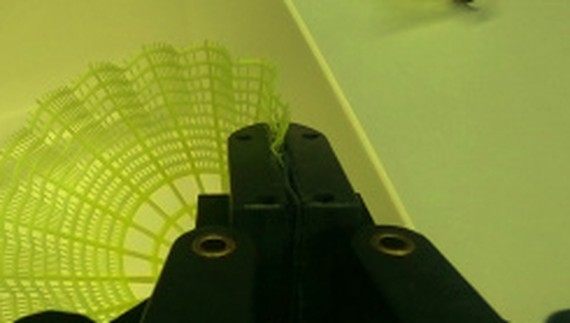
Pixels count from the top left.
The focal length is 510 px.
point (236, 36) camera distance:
19.8 cm
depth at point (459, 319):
6.3 cm
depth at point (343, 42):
33.5 cm
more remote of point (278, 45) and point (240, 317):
point (278, 45)
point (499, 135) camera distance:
33.6 cm
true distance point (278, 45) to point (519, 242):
22.1 cm
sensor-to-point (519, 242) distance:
31.3 cm
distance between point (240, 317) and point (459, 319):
2.7 cm
